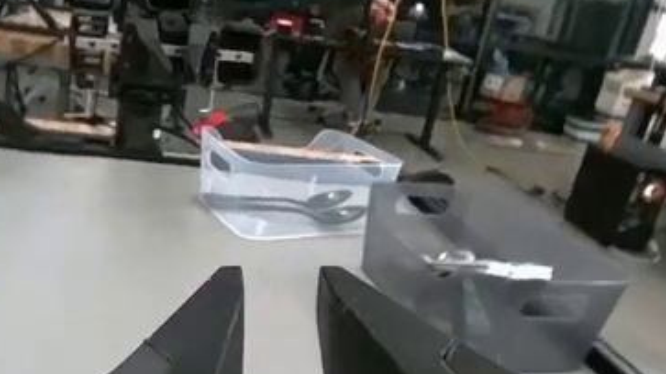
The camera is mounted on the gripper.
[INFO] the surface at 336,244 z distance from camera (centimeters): 57
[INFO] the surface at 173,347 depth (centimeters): 7
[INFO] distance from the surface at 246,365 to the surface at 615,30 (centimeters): 496
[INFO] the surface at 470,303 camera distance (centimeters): 43
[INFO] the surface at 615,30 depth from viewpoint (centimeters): 469
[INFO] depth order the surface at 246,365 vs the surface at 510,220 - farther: surface at 510,220
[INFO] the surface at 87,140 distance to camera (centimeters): 68
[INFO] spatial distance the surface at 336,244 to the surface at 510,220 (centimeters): 15
